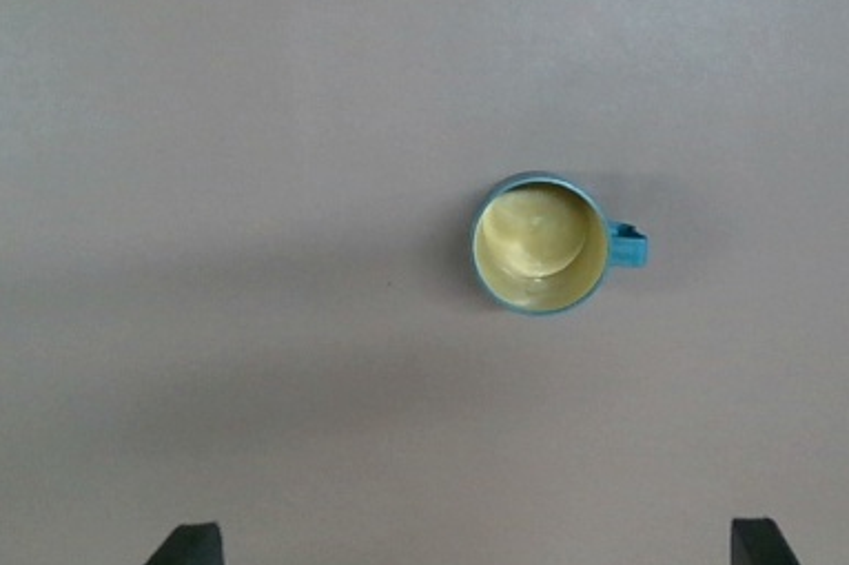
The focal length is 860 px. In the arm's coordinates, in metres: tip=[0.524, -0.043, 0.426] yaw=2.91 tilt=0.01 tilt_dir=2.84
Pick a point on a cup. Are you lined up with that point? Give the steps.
Cup: pixel (546, 244)
Spot straight below the gripper: (508, 234)
Error right in the image ≈ 0.027 m
Error up in the image ≈ -0.008 m
Image right, in the arm's axes = (cos(yaw), sin(yaw)) = (cos(2.91), sin(2.91)) = (-0.973, 0.230)
Image up, in the arm's axes = (-sin(yaw), cos(yaw)) = (-0.230, -0.973)
Move = error right * image right + error up * image up = 0.027 * (-0.973, 0.230) + (-0.008) * (-0.230, -0.973) = (-0.024, 0.014) m
Target = tip + move = (0.524, -0.043) + (-0.024, 0.014) = (0.500, -0.029) m
Distance to move = sqrt((-0.024)^2 + 0.014^2) = 0.028 m
Lined up (within 0.02 m)? 0.028 >= 0.02, so no
